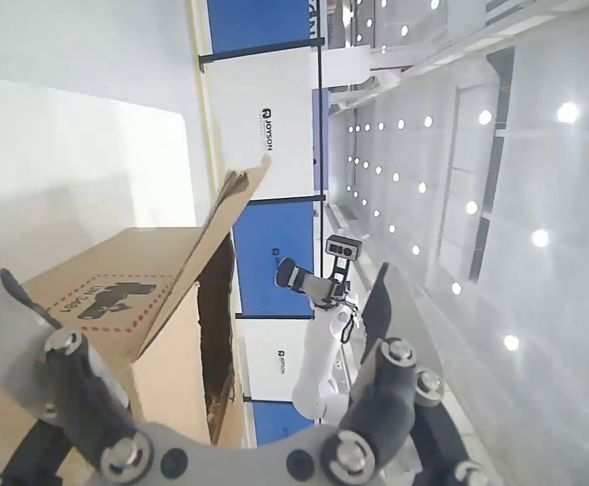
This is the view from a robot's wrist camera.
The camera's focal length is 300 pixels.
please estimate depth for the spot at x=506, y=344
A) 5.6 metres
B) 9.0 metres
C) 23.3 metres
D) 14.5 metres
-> A) 5.6 metres
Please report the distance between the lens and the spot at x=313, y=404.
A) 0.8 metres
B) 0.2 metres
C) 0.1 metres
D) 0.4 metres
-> A) 0.8 metres
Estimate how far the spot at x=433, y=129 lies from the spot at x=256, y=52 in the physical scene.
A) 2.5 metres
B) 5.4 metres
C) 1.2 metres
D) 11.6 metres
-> B) 5.4 metres
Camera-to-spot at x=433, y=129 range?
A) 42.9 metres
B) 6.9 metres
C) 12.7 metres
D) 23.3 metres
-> B) 6.9 metres
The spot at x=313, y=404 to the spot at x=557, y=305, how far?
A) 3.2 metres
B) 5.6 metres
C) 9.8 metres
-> B) 5.6 metres
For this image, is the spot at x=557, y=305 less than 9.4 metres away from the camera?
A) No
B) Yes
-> B) Yes
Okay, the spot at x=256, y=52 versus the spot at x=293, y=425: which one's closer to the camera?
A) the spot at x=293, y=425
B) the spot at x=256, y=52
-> B) the spot at x=256, y=52
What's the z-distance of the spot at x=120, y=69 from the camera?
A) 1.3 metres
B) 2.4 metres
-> A) 1.3 metres
